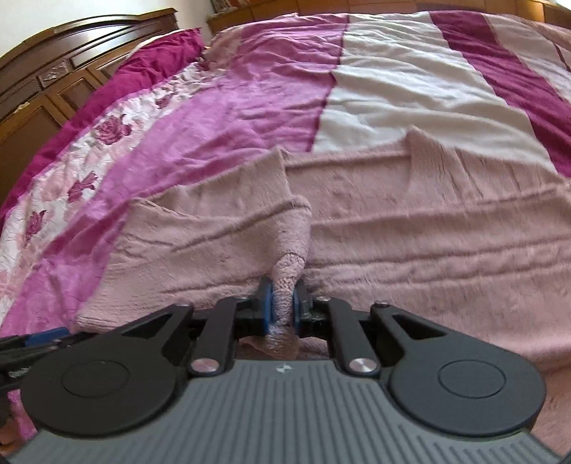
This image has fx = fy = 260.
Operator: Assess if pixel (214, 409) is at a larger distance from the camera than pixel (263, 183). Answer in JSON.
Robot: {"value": false}
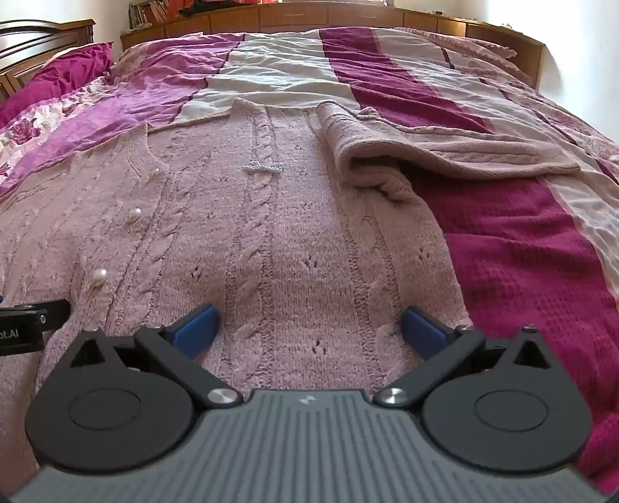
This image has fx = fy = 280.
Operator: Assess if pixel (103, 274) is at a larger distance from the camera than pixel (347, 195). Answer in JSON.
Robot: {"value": false}
